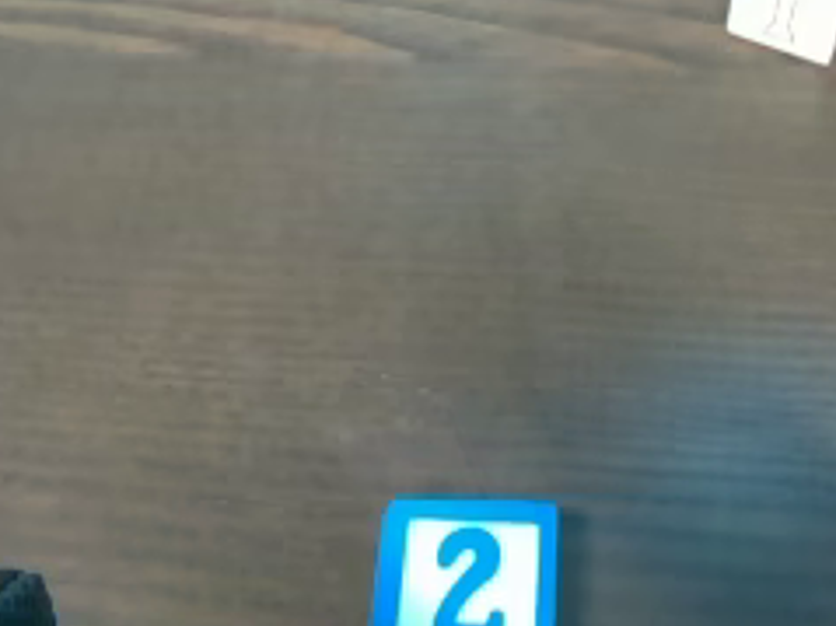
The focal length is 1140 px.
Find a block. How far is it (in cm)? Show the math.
Position in the image: (466, 547)
Endpoints: (373, 607), (555, 616)
Size in the image = √((555 - 373)² + (616 - 607)²) = 182 px
Physical size ≈ 2.9 cm
Depth = focal length × physical size / size in the image = 1140 × 2.9 / 182 = 18.2 cm
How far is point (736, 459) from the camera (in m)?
0.24
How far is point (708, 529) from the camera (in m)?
0.23
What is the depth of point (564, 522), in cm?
22.7
